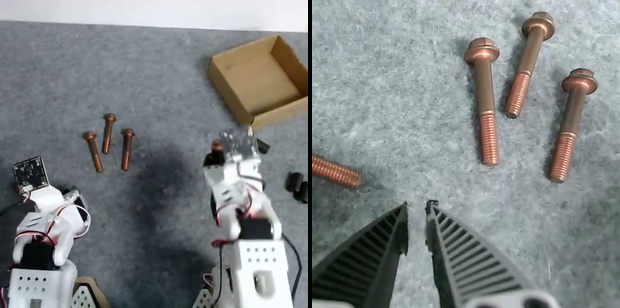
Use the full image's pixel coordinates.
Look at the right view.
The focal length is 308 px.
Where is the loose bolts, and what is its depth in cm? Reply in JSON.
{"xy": [484, 95], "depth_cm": 17.7}
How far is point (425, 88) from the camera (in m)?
0.174
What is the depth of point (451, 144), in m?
0.170
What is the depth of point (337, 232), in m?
0.145
